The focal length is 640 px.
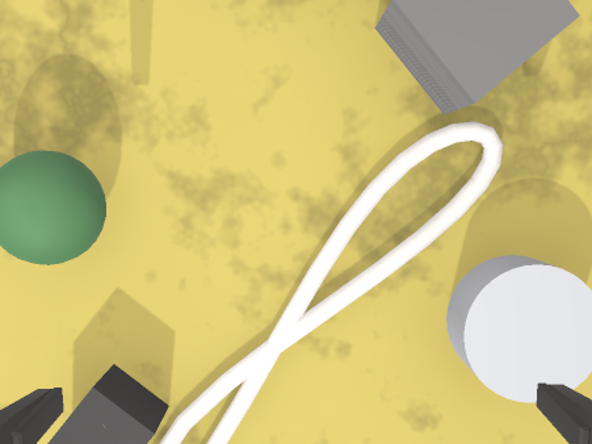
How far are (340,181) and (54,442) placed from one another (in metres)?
0.112

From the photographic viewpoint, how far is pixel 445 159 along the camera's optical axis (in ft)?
0.642

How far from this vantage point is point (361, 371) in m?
0.201

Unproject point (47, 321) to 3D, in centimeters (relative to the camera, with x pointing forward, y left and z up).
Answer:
(19.8, 7.7, -3.1)

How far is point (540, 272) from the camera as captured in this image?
178 millimetres

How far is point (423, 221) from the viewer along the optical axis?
0.646 ft

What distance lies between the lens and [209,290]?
198mm

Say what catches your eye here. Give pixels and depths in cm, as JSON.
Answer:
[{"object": "ball", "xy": [45, 208], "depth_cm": 16.5}, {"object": "cylinder", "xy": [525, 326], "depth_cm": 17.9}, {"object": "block", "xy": [109, 427], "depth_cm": 17.9}]

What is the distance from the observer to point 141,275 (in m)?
0.197

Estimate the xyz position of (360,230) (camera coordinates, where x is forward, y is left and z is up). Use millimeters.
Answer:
(197, -20, -3)

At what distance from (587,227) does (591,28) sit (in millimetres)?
59

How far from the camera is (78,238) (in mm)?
172

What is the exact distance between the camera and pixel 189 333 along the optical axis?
0.199 metres
